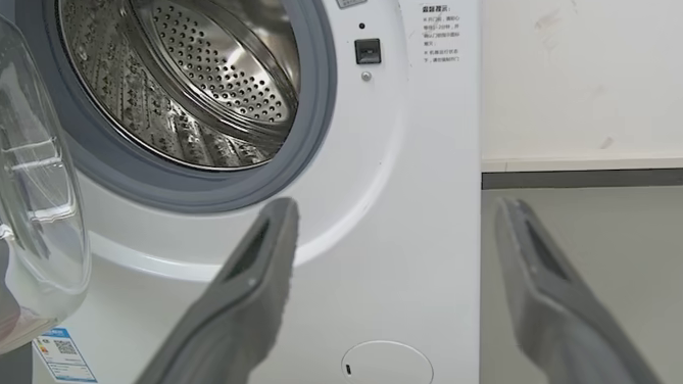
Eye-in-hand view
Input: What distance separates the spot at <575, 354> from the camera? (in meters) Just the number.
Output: 0.072
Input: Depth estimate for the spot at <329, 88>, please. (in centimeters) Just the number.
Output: 46.8
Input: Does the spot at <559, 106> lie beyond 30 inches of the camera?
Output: yes
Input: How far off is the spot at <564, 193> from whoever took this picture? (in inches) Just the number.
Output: 42.5
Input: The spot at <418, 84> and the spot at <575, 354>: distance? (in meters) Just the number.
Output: 0.376
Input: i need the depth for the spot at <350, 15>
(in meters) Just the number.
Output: 0.430
